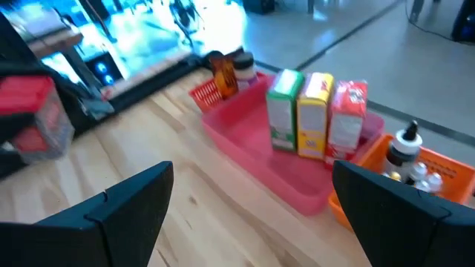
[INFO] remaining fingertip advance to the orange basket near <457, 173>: 171 millimetres.
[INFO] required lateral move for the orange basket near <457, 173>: Right.
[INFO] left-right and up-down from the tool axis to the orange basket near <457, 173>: 271 millimetres right, 99 millimetres down.
